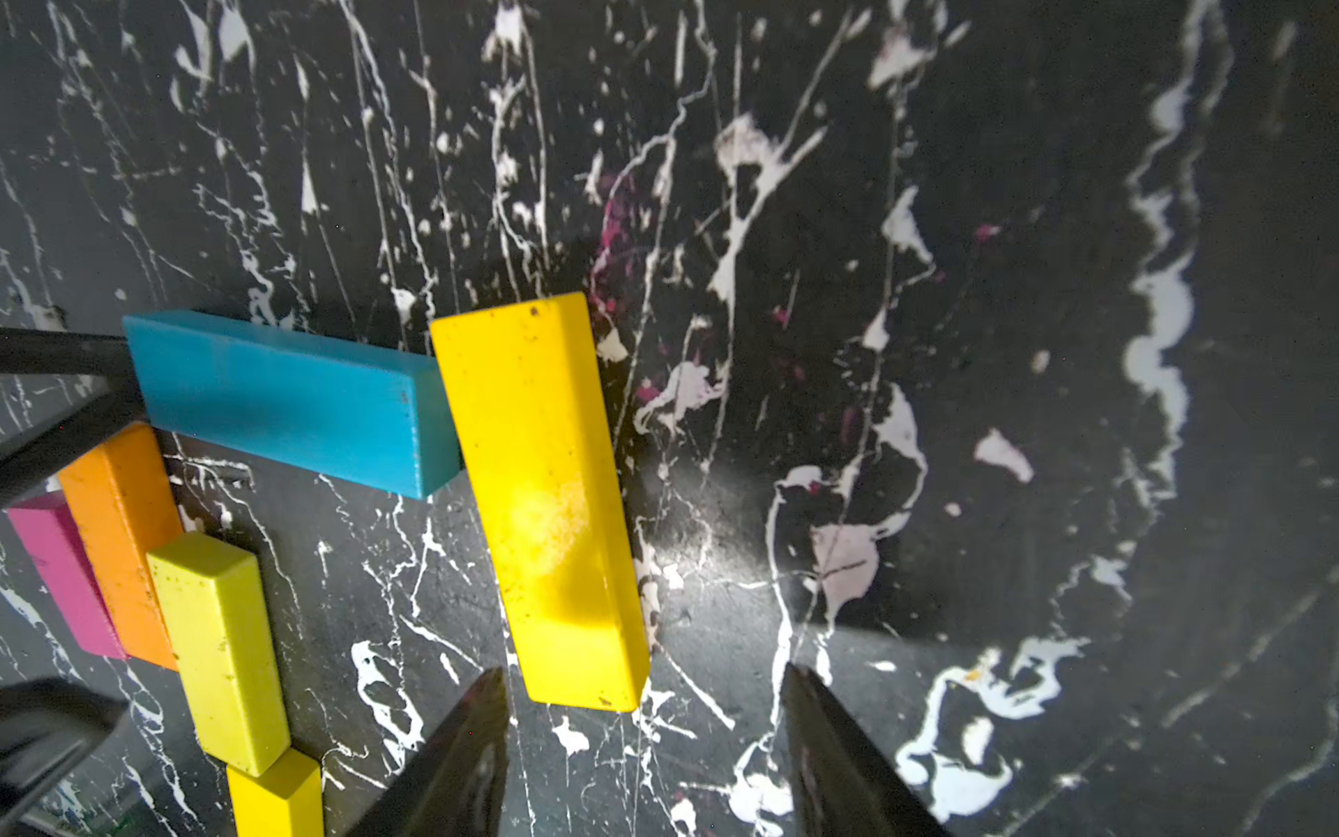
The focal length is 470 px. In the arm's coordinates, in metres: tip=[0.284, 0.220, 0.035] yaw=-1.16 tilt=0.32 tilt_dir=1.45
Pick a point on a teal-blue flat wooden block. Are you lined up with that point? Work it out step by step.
Teal-blue flat wooden block: at (291, 398)
Where the gripper would land: (679, 612)
Offset right in the image ≈ -0.092 m
Offset up in the image ≈ 0.049 m
Image right, in the arm's axes = (cos(yaw), sin(yaw)) = (cos(-1.16), sin(-1.16)) = (0.399, -0.917)
Image up, in the arm's axes = (-sin(yaw), cos(yaw)) = (0.917, 0.399)
Move = offset right × image right + offset up × image up = -0.092 × (0.399, -0.917) + 0.049 × (0.917, 0.399) = (0.008, 0.104) m
Target = tip + move = (0.284, 0.220) + (0.008, 0.104) = (0.292, 0.324) m
Length of the move = √(0.008² + 0.104²) = 0.104 m
Lined up (within 0.02 m)? 0.104 ≥ 0.02, so no
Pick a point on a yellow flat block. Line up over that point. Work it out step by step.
Yellow flat block: at (544, 501)
Where the gripper would land: (679, 612)
Offset right in the image ≈ -0.026 m
Offset up in the image ≈ 0.033 m
Image right, in the arm's axes = (cos(yaw), sin(yaw)) = (cos(-1.16), sin(-1.16)) = (0.399, -0.917)
Image up, in the arm's axes = (-sin(yaw), cos(yaw)) = (0.917, 0.399)
Move = offset right × image right + offset up × image up = -0.026 × (0.399, -0.917) + 0.033 × (0.917, 0.399) = (0.020, 0.037) m
Target = tip + move = (0.284, 0.220) + (0.020, 0.037) = (0.304, 0.257) m
Length of the move = √(0.020² + 0.037²) = 0.042 m
Lined up before the move (within 0.02 m)? 0.042 ≥ 0.02, so no
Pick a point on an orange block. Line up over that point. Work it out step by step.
Orange block: at (119, 543)
Where the gripper would land: (679, 612)
Offset right in the image ≈ -0.186 m
Offset up in the image ≈ -0.005 m (as if seen from straight overhead; perspective puts the point's pixel above the landing spot)
Image right, in the arm's axes = (cos(yaw), sin(yaw)) = (cos(-1.16), sin(-1.16)) = (0.399, -0.917)
Image up, in the arm's axes = (-sin(yaw), cos(yaw)) = (0.917, 0.399)
Move = offset right × image right + offset up × image up = -0.186 × (0.399, -0.917) + (-0.005) × (0.917, 0.399) = (-0.079, 0.169) m
Target = tip + move = (0.284, 0.220) + (-0.079, 0.169) = (0.205, 0.389) m
Length of the move = √((-0.079)² + 0.169²) = 0.187 m
Lined up before the move (within 0.02 m)? 0.187 ≥ 0.02, so no
